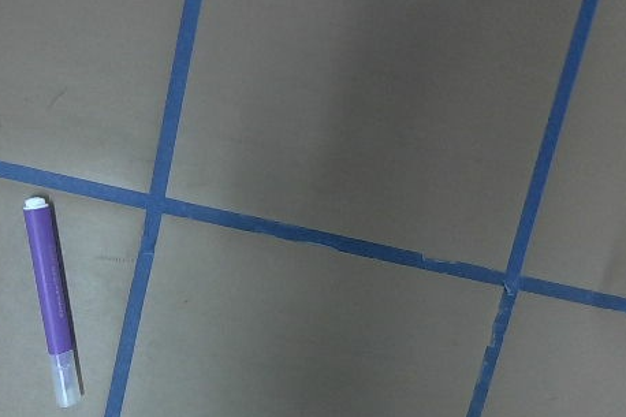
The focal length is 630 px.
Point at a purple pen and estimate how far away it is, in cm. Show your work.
Location: (37, 209)
Edge pixels: (35, 197), (72, 405)
Apparent size = √((72 − 35)² + (405 − 197)²) = 211 px
True size ≈ 13.6 cm
Depth = focal length × true size ÷ apparent size = 630 × 13.6 ÷ 211 = 40.6 cm
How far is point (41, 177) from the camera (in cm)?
39.3
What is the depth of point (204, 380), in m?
0.42
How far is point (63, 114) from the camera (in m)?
0.39
